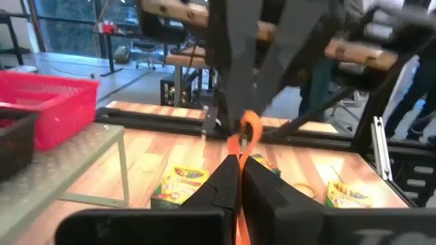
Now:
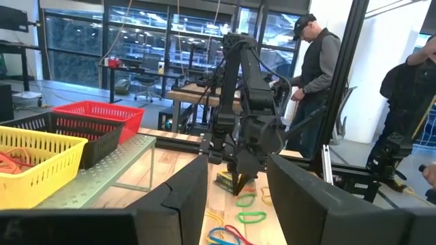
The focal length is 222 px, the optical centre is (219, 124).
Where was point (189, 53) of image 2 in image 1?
hidden
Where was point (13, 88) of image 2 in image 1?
[6, 62]
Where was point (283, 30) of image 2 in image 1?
out of view
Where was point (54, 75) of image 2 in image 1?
[51, 46]
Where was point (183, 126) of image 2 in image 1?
[188, 93]
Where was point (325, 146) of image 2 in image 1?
[377, 119]
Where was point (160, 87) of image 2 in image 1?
[162, 52]
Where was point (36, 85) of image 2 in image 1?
[31, 58]
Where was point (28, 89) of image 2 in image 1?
[22, 63]
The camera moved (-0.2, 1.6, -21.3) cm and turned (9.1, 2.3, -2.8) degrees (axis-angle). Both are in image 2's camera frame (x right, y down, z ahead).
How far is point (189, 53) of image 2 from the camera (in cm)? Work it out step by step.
In image 1: hidden, so can't triangulate
Depth ≈ 414.0 cm
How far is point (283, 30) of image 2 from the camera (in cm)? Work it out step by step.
In image 1: out of view, so can't triangulate
Depth ≈ 413.2 cm
